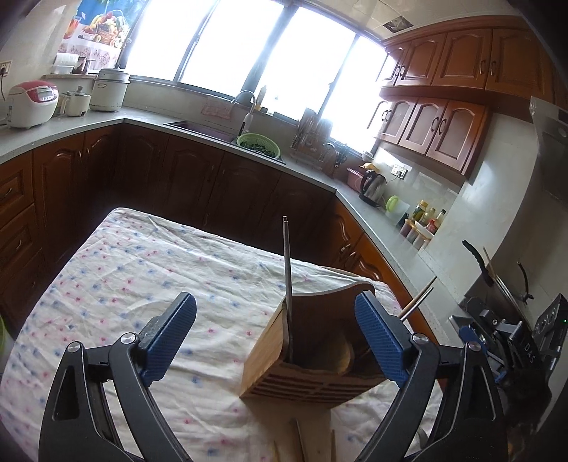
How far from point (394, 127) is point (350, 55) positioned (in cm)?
91.4

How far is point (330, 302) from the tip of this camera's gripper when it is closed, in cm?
10.3

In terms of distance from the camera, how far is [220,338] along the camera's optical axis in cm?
28.0

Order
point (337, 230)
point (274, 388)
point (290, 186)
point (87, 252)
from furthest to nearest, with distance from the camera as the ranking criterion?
point (290, 186) → point (337, 230) → point (87, 252) → point (274, 388)

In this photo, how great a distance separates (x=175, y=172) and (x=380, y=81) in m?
1.72

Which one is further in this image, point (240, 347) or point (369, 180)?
point (369, 180)

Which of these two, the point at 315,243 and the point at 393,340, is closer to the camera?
the point at 393,340

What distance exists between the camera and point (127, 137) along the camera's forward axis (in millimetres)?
1027

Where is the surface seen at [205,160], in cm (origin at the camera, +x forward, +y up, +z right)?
(117.0, 41.6, -39.0)

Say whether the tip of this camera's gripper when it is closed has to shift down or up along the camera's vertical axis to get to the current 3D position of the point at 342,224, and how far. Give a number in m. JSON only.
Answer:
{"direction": "up", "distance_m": 0.085}

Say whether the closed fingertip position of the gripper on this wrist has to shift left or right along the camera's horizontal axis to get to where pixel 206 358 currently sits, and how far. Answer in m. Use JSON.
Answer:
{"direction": "left", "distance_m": 0.087}

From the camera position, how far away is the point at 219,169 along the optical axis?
1.21m

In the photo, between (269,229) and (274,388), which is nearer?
(274,388)

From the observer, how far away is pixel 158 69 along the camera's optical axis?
4.481ft

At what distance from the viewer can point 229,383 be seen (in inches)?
8.97

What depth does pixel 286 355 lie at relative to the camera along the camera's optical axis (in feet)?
0.57

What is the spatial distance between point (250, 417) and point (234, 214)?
1.23m

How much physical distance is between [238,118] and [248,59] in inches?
24.14

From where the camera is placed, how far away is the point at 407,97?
1135mm

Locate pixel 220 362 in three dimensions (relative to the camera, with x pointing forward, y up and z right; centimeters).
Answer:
(24.9, -17.1, -7.0)

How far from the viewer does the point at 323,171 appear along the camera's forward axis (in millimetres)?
1637

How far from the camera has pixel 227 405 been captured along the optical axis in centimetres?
19.9

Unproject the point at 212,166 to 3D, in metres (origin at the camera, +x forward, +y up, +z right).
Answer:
(1.193, 0.383, -0.351)

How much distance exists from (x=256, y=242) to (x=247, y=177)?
45.1cm

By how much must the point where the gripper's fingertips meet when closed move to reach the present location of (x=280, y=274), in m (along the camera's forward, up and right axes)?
(0.327, -0.051, 0.016)

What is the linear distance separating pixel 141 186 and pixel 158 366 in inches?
56.29

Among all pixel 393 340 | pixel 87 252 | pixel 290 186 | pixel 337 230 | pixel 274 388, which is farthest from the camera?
pixel 290 186
